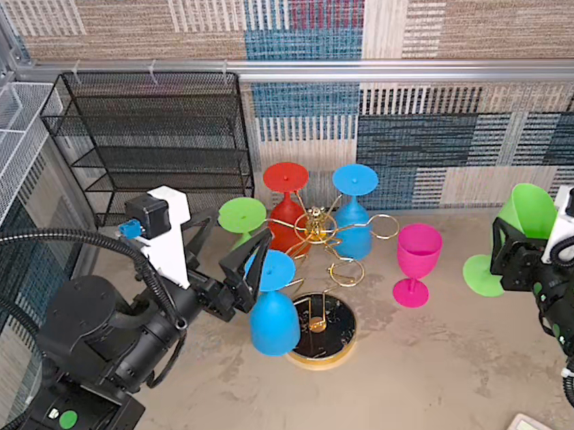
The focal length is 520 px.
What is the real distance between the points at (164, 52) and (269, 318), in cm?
53.6
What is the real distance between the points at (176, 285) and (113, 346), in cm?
9.1
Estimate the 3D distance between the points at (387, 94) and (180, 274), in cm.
69.0
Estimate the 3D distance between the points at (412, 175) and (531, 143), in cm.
26.4
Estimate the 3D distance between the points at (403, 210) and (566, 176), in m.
0.382
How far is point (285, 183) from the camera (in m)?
0.857
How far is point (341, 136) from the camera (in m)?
1.110
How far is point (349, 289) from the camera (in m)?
1.094
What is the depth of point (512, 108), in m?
1.062
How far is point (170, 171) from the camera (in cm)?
116.5
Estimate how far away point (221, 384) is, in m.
0.960
